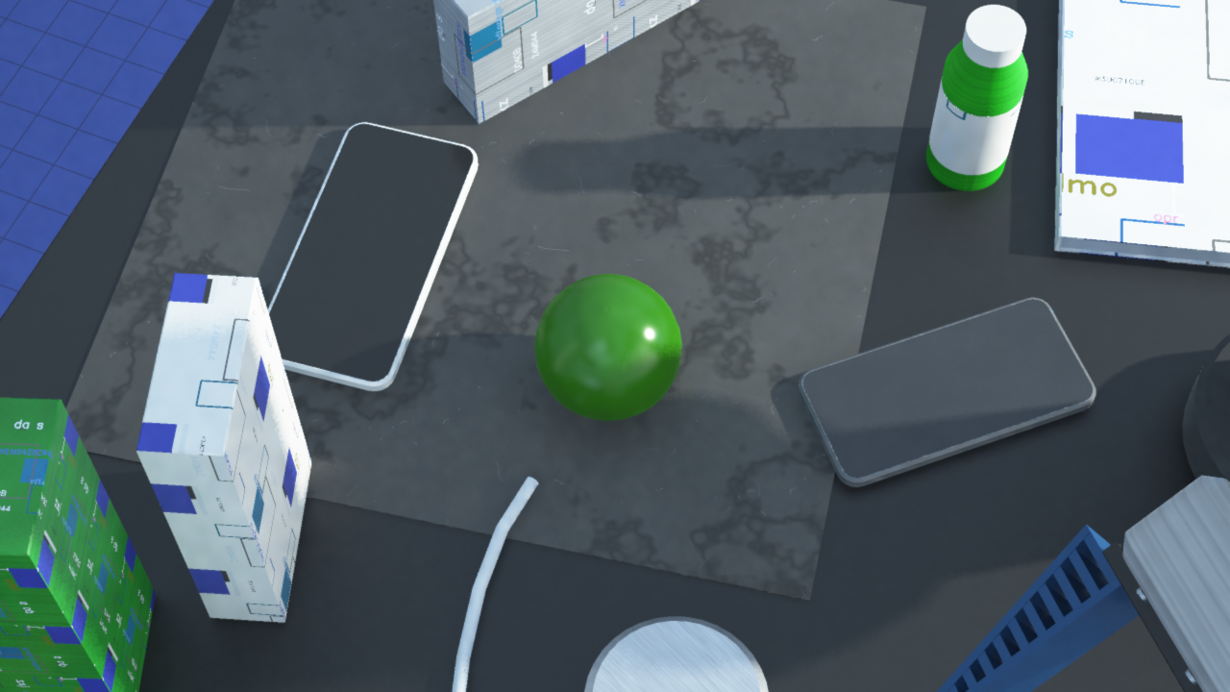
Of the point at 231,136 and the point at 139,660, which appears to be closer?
the point at 139,660

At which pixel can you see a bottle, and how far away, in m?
(978, 100), 1.062 m

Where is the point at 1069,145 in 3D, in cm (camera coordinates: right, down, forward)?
(24.6, -10.9, 112.7)

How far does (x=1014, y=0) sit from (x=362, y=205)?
1.292 feet

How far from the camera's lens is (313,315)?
3.547 feet

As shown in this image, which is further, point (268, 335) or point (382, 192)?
point (382, 192)

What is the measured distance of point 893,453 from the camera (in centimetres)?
103.8

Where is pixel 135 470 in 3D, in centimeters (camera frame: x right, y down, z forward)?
(-24.1, 6.3, 104.7)

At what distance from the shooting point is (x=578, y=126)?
1152mm

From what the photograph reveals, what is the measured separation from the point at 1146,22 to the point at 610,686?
1.651 ft

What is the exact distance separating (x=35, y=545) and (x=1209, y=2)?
0.723 metres

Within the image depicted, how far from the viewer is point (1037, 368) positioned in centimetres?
106.2

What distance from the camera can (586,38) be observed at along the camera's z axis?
3.787ft

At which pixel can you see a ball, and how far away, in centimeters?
(608, 347), 100.0 centimeters

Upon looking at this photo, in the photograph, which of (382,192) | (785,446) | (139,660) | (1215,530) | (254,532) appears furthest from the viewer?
(382,192)

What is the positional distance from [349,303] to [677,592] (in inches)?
9.18

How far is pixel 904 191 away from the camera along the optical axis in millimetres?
1130

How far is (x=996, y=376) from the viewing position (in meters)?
1.060

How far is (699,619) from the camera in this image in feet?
3.181
